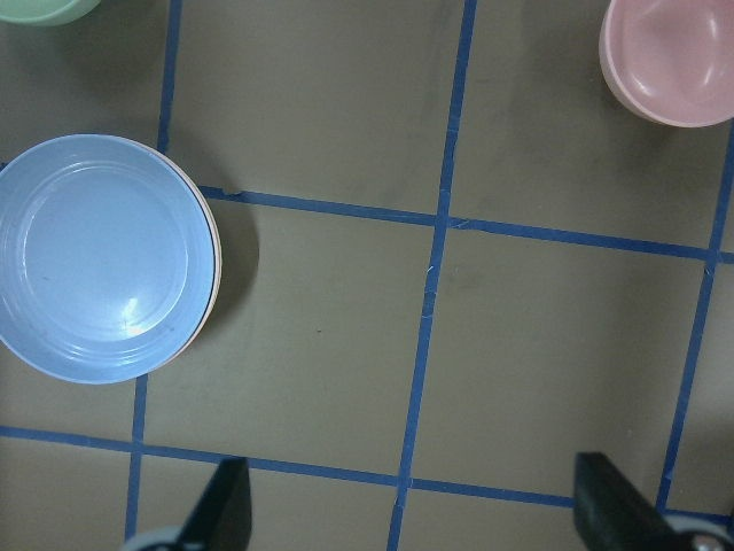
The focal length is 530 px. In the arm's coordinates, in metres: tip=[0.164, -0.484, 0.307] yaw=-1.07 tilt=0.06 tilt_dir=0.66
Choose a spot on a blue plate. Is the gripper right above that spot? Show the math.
Blue plate: pixel (108, 274)
Where the gripper would land: (388, 323)
Gap right in the picture ≈ -0.243 m
Gap up in the picture ≈ 0.050 m
Picture right, in the arm's axes = (cos(yaw), sin(yaw)) = (cos(-1.07), sin(-1.07)) = (0.480, -0.877)
Picture up, in the arm's axes = (-sin(yaw), cos(yaw)) = (0.877, 0.480)
Move = gap right × picture right + gap up × picture up = -0.243 × (0.480, -0.877) + 0.050 × (0.877, 0.480) = (-0.073, 0.237) m
New position = tip + move = (0.164, -0.484) + (-0.073, 0.237) = (0.091, -0.247) m
Length of the move = √((-0.073)² + 0.237²) = 0.248 m
Lined up (within 0.02 m)? 0.248 ≥ 0.02, so no
